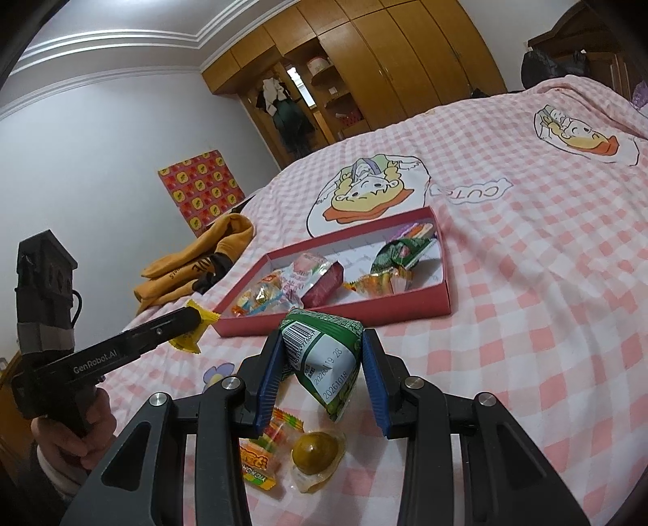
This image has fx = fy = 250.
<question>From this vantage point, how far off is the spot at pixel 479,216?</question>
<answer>Approximately 0.27 m</answer>
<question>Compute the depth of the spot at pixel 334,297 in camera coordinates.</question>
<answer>Approximately 0.27 m</answer>
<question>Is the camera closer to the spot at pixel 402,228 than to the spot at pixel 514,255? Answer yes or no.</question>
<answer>No</answer>
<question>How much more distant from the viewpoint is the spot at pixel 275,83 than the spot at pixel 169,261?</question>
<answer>Approximately 1.73 m</answer>
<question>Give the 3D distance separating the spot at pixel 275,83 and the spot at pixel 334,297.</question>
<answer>Approximately 3.18 m</answer>
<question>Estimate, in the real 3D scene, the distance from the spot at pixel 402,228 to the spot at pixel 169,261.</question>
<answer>Approximately 0.64 m</answer>
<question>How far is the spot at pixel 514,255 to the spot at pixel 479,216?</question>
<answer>Approximately 0.13 m</answer>
